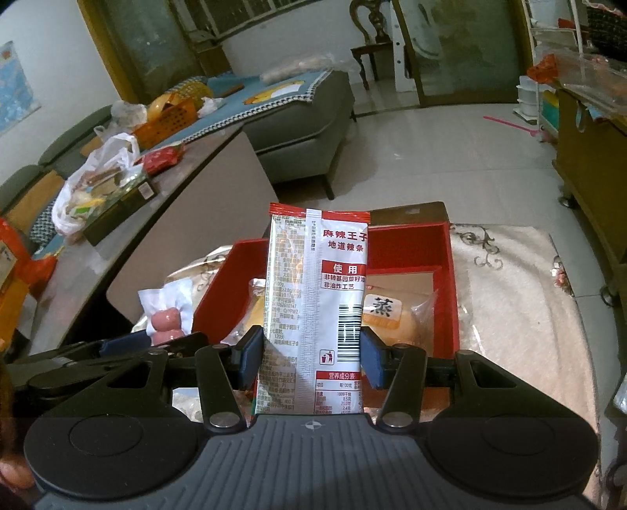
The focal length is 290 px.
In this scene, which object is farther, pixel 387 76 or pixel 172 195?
pixel 387 76

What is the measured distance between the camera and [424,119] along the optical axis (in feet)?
4.51

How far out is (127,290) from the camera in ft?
1.41

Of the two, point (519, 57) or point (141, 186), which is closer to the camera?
point (141, 186)

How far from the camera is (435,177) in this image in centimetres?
96.9

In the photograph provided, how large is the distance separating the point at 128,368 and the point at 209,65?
332.2cm

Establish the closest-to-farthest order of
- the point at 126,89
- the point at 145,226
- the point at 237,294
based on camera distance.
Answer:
the point at 237,294 → the point at 145,226 → the point at 126,89

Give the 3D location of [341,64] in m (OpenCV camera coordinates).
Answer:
(0.127, -0.885, 1.066)

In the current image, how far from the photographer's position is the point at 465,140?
1.09 meters

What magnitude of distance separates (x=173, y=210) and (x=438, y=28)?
5.725ft

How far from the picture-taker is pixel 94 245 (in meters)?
0.50

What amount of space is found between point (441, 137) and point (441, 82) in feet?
1.95

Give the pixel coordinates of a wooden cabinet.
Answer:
[588,172]

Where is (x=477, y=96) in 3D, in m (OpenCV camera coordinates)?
(0.997, -1.023, 1.350)

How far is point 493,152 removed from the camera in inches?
38.05

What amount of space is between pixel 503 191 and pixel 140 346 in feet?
3.35

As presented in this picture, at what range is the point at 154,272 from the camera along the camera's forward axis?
0.49 metres

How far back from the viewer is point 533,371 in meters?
0.21
